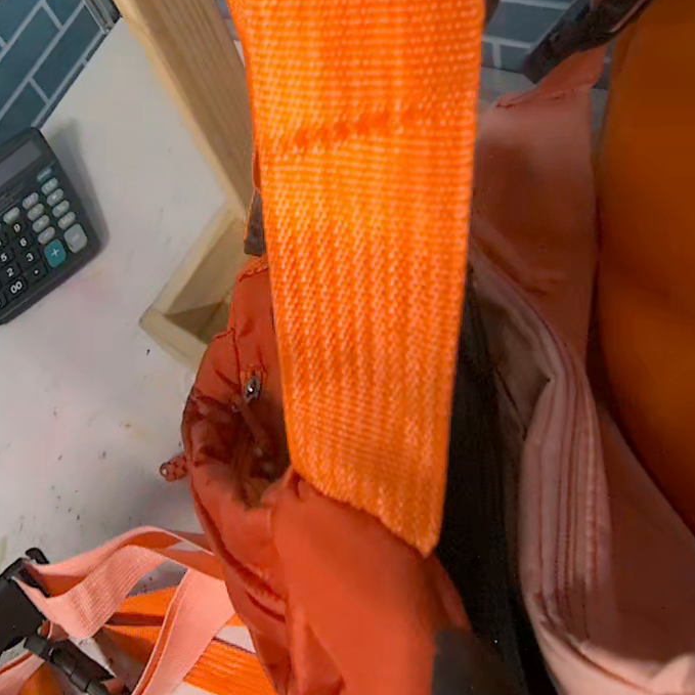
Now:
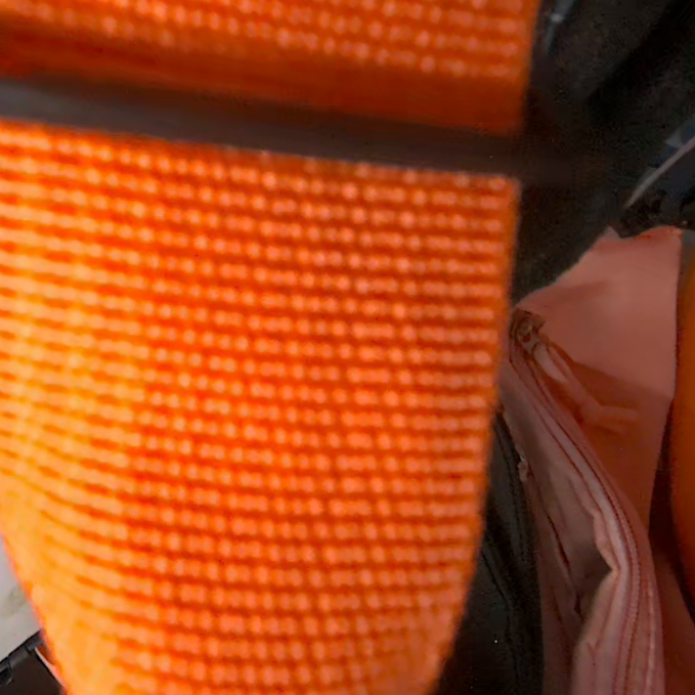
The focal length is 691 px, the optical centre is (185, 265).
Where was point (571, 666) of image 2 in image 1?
[520, 467]
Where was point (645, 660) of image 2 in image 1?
[586, 454]
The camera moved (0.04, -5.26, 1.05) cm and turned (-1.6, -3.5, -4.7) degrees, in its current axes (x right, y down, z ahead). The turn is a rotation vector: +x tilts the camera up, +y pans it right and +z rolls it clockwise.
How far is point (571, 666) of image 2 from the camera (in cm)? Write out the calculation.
Match in image 1: (520, 467)
Lens distortion: small, but non-square pixels can throw off triangulation
Estimated depth ≈ 22.4 cm
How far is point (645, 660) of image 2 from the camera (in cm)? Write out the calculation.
Match in image 1: (586, 454)
Lens distortion: small, but non-square pixels can throw off triangulation
Estimated depth ≈ 22.3 cm
